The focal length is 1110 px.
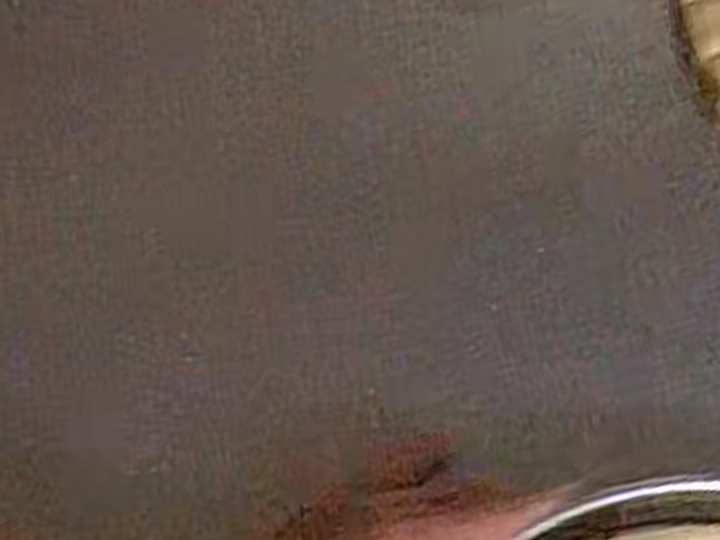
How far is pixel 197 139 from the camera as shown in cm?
54.6

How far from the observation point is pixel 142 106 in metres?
0.491

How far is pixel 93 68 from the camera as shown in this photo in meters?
0.449

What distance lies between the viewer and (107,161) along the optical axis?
0.496 metres

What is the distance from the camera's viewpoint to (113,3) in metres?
0.429

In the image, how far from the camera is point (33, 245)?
477 mm

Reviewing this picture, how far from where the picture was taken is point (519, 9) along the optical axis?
0.649 meters

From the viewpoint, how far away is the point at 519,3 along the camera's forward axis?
65.1 centimetres

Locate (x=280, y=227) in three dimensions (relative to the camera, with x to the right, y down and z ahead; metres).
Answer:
(-0.043, -0.024, 0.611)

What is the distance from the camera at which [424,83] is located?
2.104ft

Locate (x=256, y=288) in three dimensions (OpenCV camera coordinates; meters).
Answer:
(-0.052, 0.008, 0.567)
